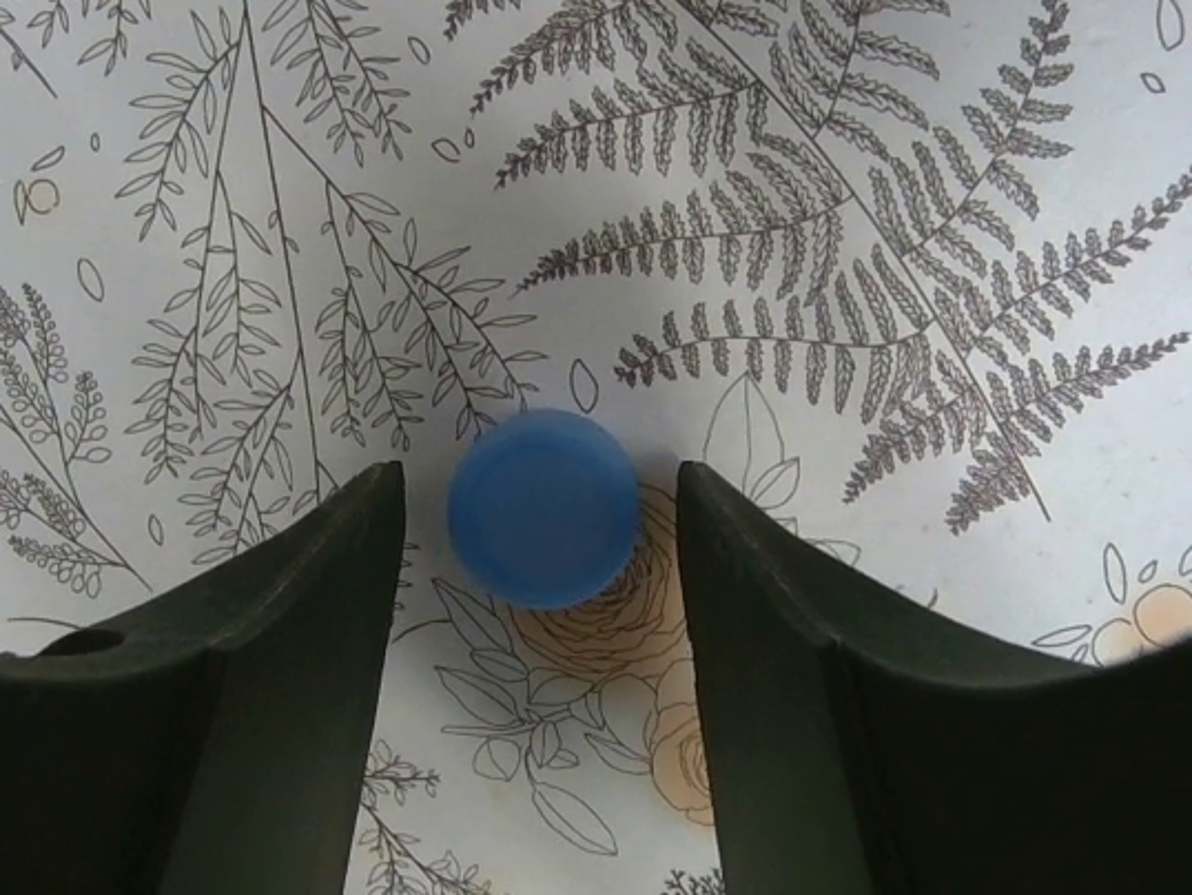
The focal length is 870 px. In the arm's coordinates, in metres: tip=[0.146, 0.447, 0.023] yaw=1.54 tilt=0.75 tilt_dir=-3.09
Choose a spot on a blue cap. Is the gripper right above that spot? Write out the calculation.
Blue cap: pixel (541, 506)
Going straight down, the gripper lands at: (537, 484)
Gap right in the image ≈ 0.002 m
Gap up in the image ≈ 0.000 m
Image right, in the arm's axes = (cos(yaw), sin(yaw)) = (cos(1.54), sin(1.54)) = (0.031, 1.000)
Image up, in the arm's axes = (-sin(yaw), cos(yaw)) = (-1.000, 0.031)
Move = gap right × image right + gap up × image up = 0.002 × (0.031, 1.000) + 0.000 × (-1.000, 0.031) = (0.000, 0.002) m
Goal = tip + move = (0.146, 0.447) + (0.000, 0.002) = (0.146, 0.449) m
Length of the move = √(0.000² + 0.002²) = 0.002 m
Lined up (within 0.02 m)? 0.002 < 0.02, so yes
